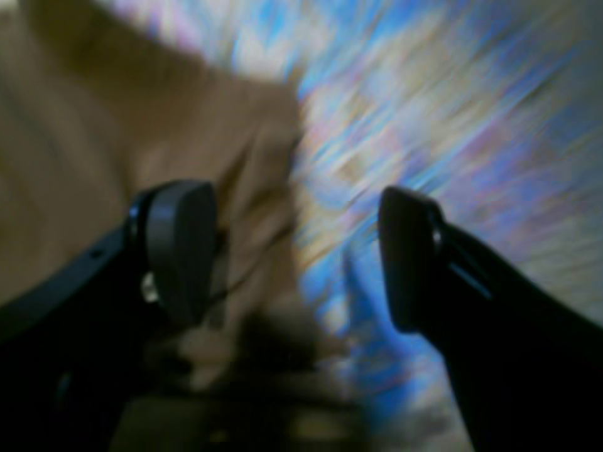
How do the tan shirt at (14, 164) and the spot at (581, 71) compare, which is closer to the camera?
The tan shirt at (14, 164).
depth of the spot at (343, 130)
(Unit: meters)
About 0.199 meters.
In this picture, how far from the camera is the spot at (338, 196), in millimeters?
About 191 millimeters.
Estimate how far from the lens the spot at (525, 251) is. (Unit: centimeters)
About 23.4 centimeters.
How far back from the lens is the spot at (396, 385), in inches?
About 7.3 inches.
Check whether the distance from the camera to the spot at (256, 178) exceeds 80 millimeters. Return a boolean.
True
